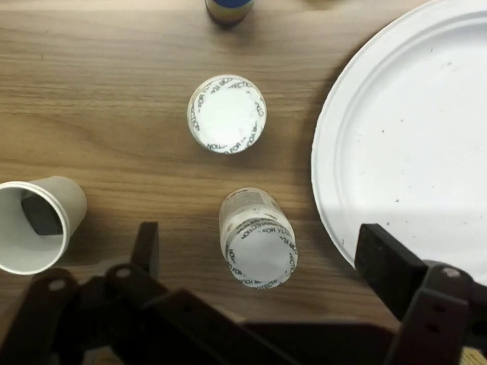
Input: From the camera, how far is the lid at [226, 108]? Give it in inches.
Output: The lid at [226, 108] sits about 7.6 inches away.
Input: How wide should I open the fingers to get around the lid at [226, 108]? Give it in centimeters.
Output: I'd estimate 4.1 centimeters.
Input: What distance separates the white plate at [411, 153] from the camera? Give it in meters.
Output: Close to 0.273 meters.
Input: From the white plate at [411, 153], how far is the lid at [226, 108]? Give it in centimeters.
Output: About 16.4 centimeters apart.
